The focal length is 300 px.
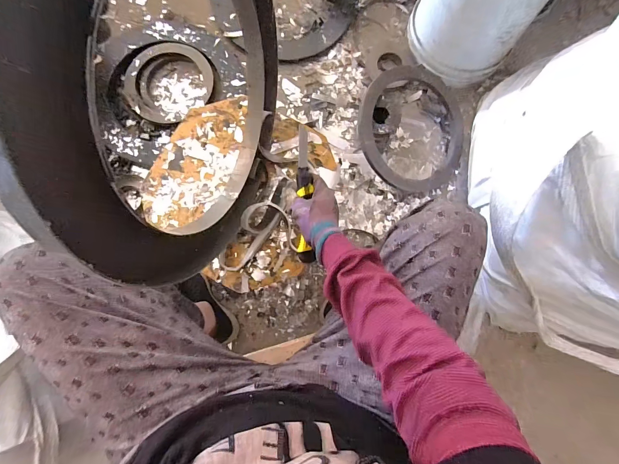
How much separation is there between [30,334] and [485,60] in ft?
3.726

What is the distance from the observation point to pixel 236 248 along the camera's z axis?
58.5 centimetres

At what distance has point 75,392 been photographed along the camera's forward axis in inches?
15.19

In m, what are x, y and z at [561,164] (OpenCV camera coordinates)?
(0.408, -0.109, 0.486)

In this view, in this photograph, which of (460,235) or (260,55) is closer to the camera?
(460,235)

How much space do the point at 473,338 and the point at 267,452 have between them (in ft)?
2.069

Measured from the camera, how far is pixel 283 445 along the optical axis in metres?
0.297

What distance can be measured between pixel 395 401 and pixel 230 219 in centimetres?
39.9

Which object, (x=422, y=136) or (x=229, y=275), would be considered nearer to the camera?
(x=229, y=275)

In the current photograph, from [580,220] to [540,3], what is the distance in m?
0.552

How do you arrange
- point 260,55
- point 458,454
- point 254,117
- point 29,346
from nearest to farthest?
point 458,454 → point 29,346 → point 260,55 → point 254,117

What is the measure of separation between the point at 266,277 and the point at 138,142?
60.4 cm

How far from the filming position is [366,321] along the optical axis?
358 mm

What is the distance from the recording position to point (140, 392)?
40.3cm

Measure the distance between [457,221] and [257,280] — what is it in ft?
1.197

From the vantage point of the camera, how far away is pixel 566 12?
1.013 m

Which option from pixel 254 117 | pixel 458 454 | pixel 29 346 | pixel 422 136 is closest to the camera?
pixel 458 454

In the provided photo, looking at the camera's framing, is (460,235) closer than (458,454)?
No

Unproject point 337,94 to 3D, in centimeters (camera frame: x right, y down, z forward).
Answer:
(8.7, -42.9, 93.7)

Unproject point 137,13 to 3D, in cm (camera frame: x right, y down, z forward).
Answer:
(-55.2, -70.2, 96.1)

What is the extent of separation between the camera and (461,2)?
2.363 ft

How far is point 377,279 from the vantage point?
0.364 meters

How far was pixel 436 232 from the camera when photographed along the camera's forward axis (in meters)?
0.425
